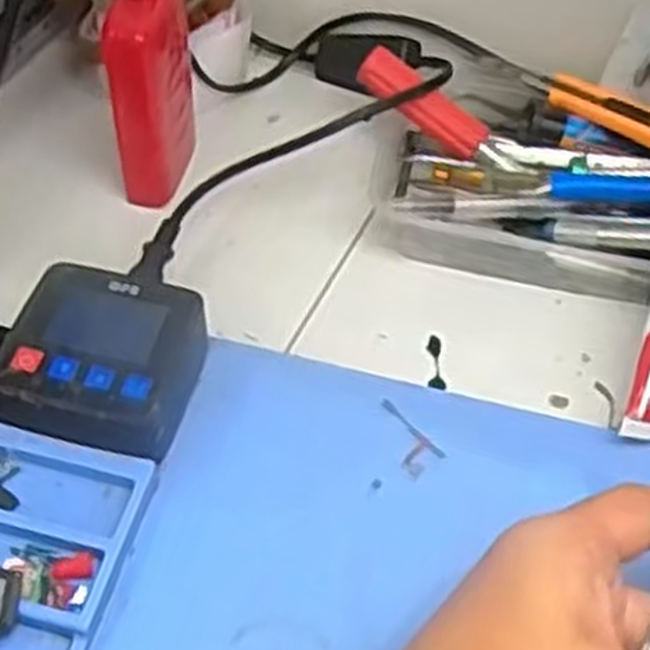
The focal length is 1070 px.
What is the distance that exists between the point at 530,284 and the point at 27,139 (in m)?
0.267

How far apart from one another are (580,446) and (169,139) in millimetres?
232

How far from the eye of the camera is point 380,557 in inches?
15.47

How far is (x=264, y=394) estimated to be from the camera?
43.2 cm

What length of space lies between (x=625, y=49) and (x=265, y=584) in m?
0.302

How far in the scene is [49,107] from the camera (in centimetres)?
56.3

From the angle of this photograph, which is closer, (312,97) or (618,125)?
(618,125)

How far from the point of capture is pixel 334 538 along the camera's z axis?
1.296ft

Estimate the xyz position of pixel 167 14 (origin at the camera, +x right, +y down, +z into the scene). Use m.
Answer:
(-0.069, -0.135, 0.462)

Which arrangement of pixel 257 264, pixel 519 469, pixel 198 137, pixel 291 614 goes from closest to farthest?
pixel 291 614 < pixel 519 469 < pixel 257 264 < pixel 198 137

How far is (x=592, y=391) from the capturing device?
0.457 metres

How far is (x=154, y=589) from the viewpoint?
37.5 cm

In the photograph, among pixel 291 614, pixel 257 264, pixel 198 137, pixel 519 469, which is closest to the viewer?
pixel 291 614

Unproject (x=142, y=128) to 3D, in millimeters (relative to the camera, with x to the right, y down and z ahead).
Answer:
(-83, -90, 483)

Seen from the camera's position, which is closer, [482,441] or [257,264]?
[482,441]

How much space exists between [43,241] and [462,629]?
32.4 cm

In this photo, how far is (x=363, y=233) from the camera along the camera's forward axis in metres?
0.504

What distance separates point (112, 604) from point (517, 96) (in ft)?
1.041

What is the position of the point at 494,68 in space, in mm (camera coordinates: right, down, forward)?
(85, -130, 543)

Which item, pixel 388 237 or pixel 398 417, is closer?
pixel 398 417

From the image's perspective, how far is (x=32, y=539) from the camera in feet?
1.260

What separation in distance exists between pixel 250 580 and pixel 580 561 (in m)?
0.131

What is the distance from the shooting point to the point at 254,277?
0.486m
